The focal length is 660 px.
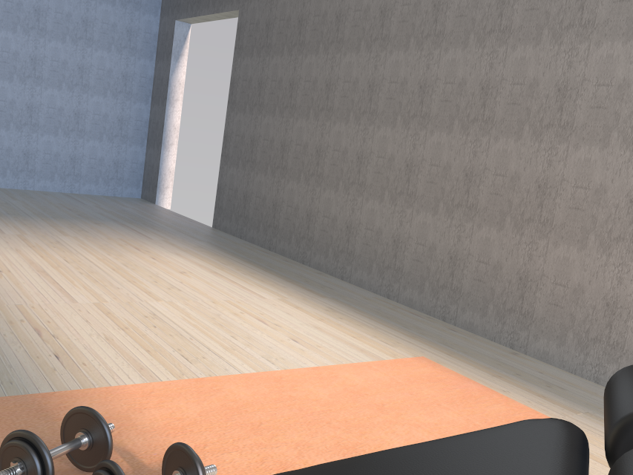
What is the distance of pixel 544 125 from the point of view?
3503 mm

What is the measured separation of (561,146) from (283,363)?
1.82 metres

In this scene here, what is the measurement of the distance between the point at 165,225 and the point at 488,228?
331cm

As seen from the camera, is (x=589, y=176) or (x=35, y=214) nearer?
(x=589, y=176)

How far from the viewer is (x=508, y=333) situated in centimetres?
362

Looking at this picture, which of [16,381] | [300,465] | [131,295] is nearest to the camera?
[300,465]

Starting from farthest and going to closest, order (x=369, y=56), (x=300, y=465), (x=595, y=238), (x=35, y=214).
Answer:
(x=35, y=214) > (x=369, y=56) > (x=595, y=238) > (x=300, y=465)

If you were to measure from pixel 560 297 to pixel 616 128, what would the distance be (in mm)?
870

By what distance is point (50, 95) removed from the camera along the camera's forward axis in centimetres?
708

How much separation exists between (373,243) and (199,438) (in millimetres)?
2702

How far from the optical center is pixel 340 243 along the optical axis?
190 inches

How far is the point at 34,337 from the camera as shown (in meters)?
2.65

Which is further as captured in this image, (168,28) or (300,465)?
(168,28)

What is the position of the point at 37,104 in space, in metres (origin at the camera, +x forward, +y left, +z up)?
(7.01, 3.00, 1.43)

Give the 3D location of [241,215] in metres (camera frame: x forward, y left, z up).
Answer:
(5.97, 0.68, 0.20)

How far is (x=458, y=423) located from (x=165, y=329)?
1383 millimetres

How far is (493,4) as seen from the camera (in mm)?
3801

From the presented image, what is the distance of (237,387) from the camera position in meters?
2.45

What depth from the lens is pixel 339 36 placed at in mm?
4918

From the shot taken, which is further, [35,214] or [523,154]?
[35,214]

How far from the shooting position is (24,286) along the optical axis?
11.0ft

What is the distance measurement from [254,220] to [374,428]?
3.68 meters

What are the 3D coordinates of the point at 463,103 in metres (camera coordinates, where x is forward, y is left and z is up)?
(3.95, -0.87, 0.79)
